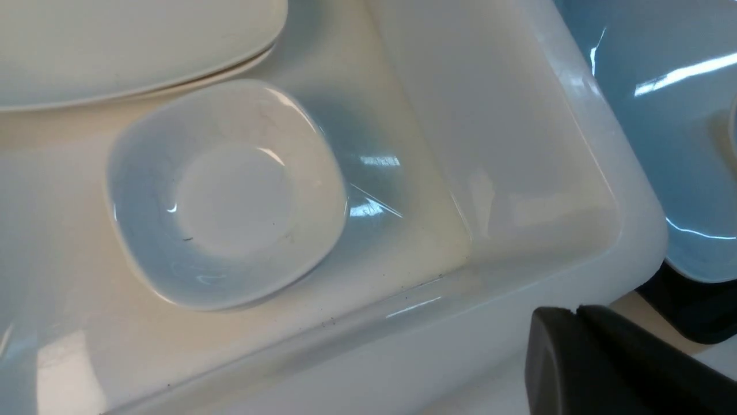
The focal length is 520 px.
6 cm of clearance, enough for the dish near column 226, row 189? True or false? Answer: false
